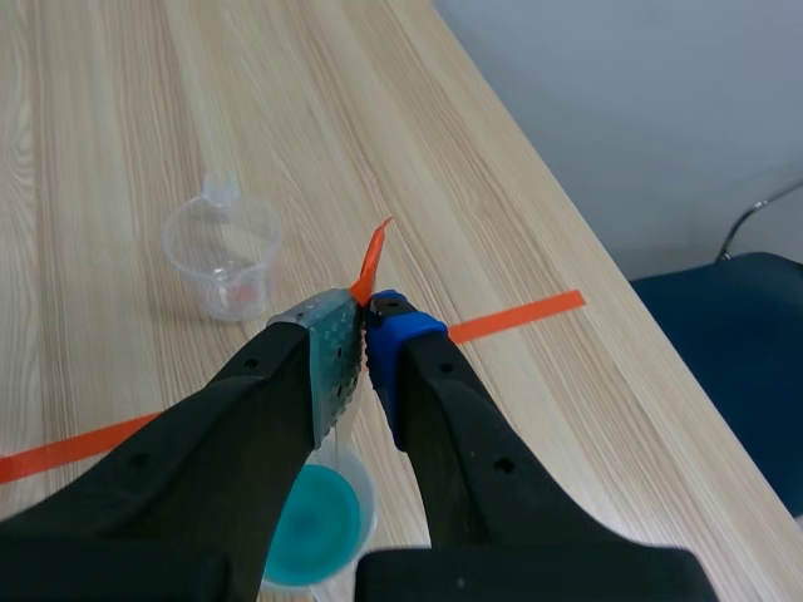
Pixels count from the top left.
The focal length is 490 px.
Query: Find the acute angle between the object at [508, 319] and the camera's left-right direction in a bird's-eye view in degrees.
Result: 21
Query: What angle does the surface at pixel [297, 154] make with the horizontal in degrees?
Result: 0
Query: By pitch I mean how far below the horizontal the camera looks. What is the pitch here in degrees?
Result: 59
